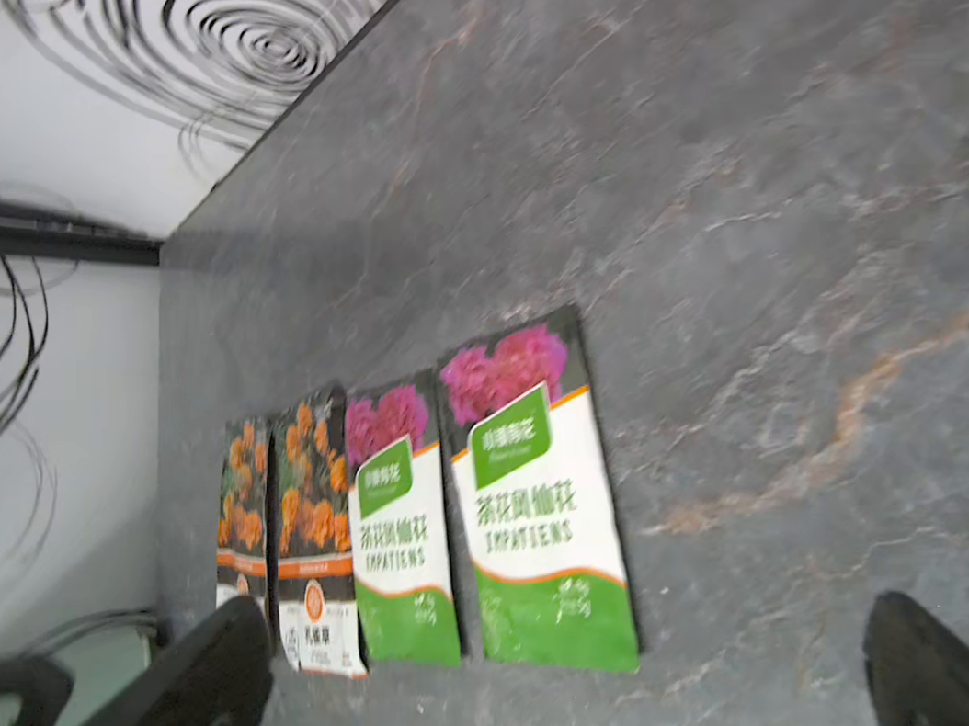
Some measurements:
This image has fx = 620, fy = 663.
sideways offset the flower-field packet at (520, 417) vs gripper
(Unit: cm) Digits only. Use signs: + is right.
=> -2.8
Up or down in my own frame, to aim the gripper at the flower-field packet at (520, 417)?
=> down
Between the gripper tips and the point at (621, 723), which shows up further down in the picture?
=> The point at (621, 723)
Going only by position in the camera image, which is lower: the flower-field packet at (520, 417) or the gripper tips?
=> The gripper tips
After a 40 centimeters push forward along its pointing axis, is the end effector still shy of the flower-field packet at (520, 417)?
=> No
